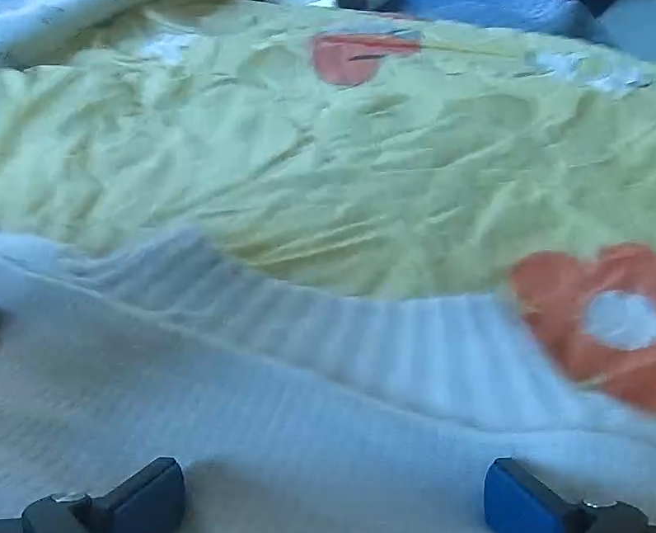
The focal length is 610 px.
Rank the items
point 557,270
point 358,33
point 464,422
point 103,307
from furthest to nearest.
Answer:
point 358,33
point 557,270
point 103,307
point 464,422

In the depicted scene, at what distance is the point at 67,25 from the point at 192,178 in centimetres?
32.0

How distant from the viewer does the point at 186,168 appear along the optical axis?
0.32 meters

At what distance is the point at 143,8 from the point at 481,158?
0.43 meters

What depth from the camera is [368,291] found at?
0.756 feet

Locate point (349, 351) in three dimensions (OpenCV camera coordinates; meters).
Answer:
(0.007, 0.025, 0.183)

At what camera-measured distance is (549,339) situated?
0.21 metres

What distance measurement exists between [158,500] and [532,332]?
0.474 feet

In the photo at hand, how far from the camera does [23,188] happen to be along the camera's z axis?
12.35 inches

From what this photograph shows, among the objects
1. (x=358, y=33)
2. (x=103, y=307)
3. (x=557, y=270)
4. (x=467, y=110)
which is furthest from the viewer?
(x=358, y=33)

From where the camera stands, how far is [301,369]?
0.18 metres

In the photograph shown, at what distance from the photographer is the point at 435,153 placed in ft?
1.05

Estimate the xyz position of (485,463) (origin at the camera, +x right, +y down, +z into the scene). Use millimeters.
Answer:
(40, 49, 146)

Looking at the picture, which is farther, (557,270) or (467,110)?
(467,110)

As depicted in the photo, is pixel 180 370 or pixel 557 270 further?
pixel 557 270

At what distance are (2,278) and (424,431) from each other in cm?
17.3

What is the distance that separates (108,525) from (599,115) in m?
0.36

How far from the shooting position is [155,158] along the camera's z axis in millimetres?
330

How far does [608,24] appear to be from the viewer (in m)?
1.39

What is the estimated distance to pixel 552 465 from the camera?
0.14 meters

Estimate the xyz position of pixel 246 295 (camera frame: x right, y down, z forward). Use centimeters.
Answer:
(-2.8, 1.0, 21.2)

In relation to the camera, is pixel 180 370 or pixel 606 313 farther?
pixel 606 313

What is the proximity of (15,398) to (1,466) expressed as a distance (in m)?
0.03
